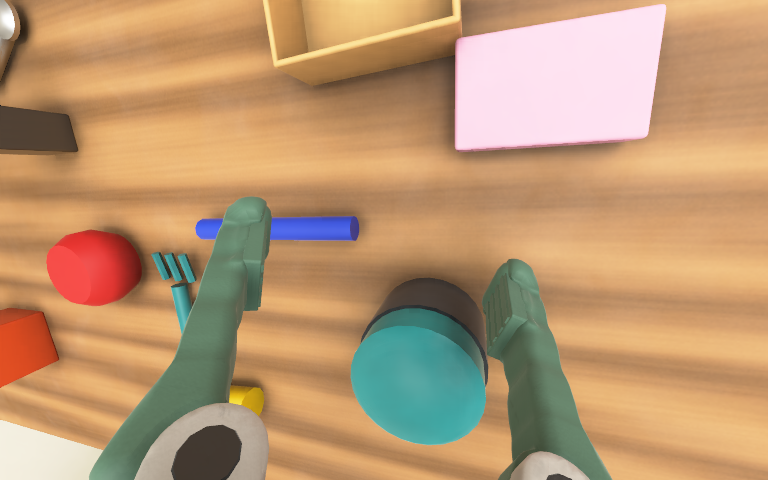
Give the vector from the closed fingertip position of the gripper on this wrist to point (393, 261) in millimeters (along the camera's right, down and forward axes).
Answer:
(6, 7, 58)

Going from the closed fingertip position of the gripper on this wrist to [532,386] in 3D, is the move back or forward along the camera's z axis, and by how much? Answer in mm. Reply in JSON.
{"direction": "back", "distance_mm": 54}

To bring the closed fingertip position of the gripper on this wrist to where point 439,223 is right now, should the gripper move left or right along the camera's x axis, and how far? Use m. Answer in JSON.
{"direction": "right", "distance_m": 0.033}

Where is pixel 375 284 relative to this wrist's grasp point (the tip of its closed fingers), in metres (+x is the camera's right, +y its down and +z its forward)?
(-0.006, 0.023, 0.065)

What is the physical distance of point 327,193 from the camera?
0.641ft

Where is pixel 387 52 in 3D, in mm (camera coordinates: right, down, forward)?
(2, -91, 143)

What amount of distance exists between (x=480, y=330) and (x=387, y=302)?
0.053 m

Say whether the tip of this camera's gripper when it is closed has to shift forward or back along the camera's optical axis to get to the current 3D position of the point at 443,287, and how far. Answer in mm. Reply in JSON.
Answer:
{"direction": "forward", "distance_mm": 41}

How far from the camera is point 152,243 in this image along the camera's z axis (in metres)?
0.250

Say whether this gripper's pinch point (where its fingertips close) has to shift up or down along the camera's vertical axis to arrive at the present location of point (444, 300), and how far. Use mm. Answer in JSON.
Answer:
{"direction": "down", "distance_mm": 26}

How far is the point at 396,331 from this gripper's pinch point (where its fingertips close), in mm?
36

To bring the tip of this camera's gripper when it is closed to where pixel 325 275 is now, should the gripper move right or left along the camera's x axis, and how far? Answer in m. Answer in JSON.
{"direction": "left", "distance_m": 0.042}

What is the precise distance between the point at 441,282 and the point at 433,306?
34 mm

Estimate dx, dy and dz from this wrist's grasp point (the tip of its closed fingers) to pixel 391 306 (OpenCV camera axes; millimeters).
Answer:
(3, 29, 24)

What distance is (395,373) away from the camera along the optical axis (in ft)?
0.457

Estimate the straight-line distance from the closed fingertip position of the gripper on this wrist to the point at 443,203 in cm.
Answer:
6.1

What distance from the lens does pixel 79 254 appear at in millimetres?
223

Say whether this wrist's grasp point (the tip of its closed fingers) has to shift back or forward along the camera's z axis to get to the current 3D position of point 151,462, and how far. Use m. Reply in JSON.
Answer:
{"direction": "back", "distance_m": 0.091}

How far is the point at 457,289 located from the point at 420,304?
1.54 inches

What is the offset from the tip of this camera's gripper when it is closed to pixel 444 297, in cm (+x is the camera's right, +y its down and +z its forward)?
(3.3, 2.5, 2.9)
